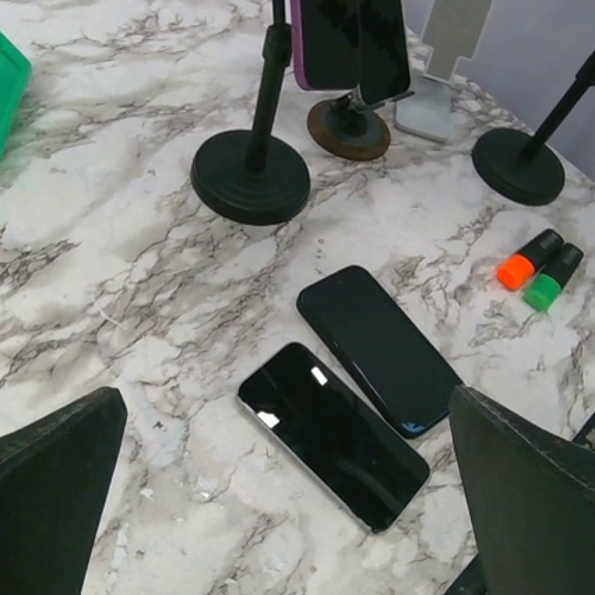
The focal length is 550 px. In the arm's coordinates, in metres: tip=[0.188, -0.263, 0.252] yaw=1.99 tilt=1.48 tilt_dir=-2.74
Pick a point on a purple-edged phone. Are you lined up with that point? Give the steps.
Purple-edged phone: pixel (324, 13)
Spot straight below the gripper: (210, 569)
Gap right in the picture ≈ 0.023 m
Gap up in the picture ≈ 0.291 m
Picture right, in the arm's axes = (cos(yaw), sin(yaw)) = (cos(1.99), sin(1.99)) = (-0.407, 0.913)
Picture up, in the arm's axes = (-sin(yaw), cos(yaw)) = (-0.913, -0.407)
Move = gap right · picture right + gap up · picture up = 0.023 · (-0.407, 0.913) + 0.291 · (-0.913, -0.407) = (-0.275, -0.097) m
New position = tip + move = (0.188, -0.263) + (-0.275, -0.097) = (-0.087, -0.360) m
Length of the move = √((-0.275)² + (-0.097)²) = 0.292 m
Lined up (within 0.02 m)? 0.292 ≥ 0.02, so no
